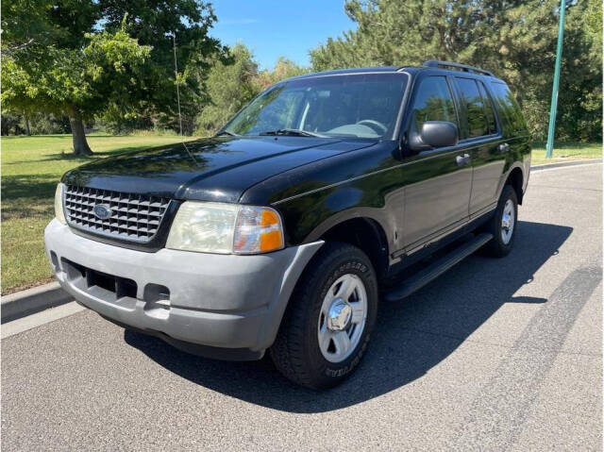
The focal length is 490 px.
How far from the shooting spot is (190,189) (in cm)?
247

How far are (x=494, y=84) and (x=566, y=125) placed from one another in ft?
99.1

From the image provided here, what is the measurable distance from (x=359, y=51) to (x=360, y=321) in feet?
83.3

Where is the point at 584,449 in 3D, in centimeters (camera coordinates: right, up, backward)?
(137, -108, -238)

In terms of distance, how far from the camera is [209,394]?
287cm

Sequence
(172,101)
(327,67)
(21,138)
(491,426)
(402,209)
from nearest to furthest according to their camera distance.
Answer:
(491,426) < (402,209) < (172,101) < (327,67) < (21,138)

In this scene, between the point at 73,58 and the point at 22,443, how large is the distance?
8.97 metres

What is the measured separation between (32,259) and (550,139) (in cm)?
1842

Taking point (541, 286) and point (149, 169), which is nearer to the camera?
point (149, 169)

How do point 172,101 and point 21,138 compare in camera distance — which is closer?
point 172,101

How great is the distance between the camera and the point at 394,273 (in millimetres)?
3414

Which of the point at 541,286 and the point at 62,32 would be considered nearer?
the point at 541,286

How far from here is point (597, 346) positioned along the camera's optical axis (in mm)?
3445

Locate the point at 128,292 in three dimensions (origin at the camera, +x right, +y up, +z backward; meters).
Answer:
(-0.93, -0.35, -2.64)

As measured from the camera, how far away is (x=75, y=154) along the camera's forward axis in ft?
73.9

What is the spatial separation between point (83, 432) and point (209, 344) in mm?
823

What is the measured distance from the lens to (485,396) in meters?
2.83

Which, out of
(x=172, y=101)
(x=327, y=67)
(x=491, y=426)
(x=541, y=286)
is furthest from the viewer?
(x=327, y=67)

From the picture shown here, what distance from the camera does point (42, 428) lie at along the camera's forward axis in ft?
8.42

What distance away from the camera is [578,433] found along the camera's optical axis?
2.50 m

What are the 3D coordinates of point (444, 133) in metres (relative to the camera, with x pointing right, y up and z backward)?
(0.94, 0.61, -3.27)

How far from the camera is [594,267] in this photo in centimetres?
532

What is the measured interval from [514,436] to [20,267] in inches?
172
